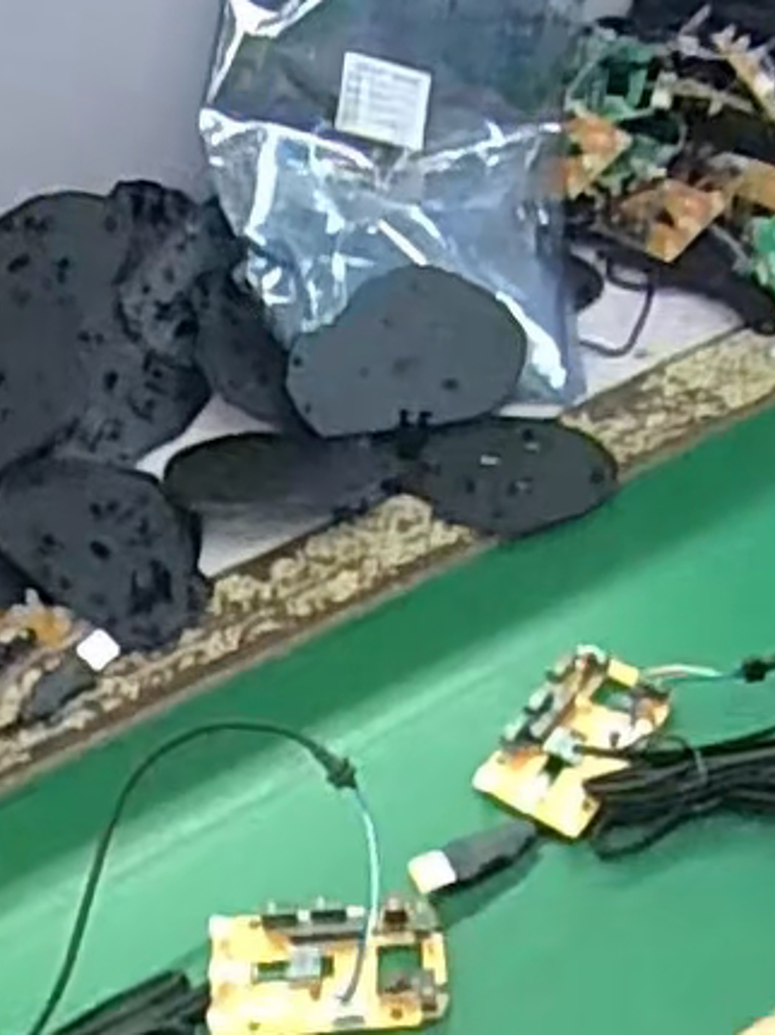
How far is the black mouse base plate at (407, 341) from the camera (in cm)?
68.1
